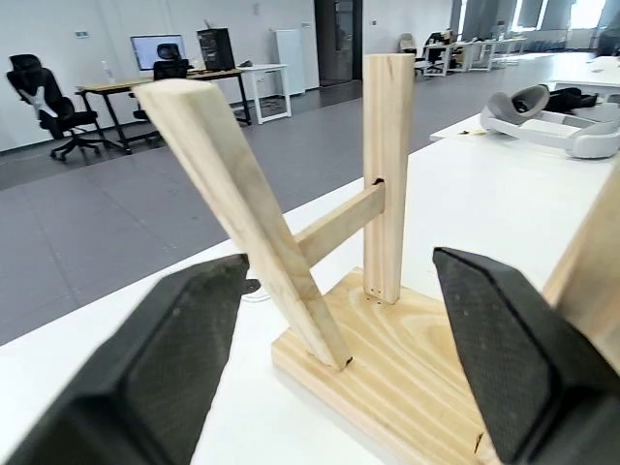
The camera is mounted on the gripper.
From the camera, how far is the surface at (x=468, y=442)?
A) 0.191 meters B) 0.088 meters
A)
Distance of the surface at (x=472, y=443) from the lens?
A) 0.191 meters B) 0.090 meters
A)
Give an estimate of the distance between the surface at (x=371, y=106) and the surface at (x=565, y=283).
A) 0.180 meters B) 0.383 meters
A)
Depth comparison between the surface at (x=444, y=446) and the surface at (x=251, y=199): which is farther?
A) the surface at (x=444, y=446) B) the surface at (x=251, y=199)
A)
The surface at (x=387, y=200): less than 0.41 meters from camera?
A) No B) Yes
B)
